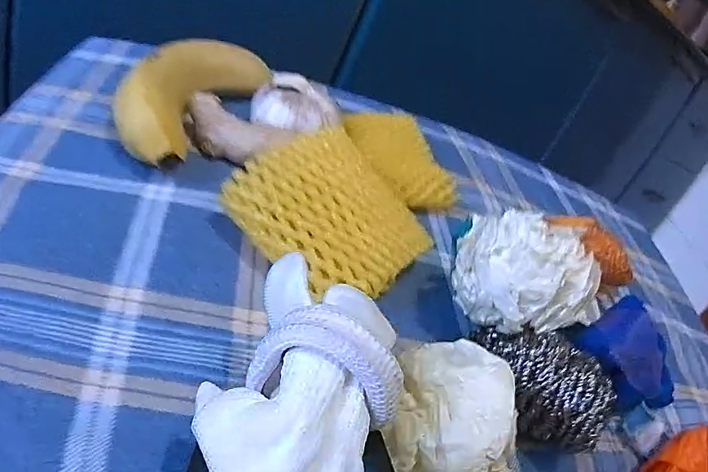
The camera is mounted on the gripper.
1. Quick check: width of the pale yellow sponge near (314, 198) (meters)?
0.08
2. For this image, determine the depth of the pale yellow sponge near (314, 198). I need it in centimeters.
21
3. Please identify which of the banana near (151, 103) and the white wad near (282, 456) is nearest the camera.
white wad
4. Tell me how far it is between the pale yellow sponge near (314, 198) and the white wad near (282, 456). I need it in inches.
5
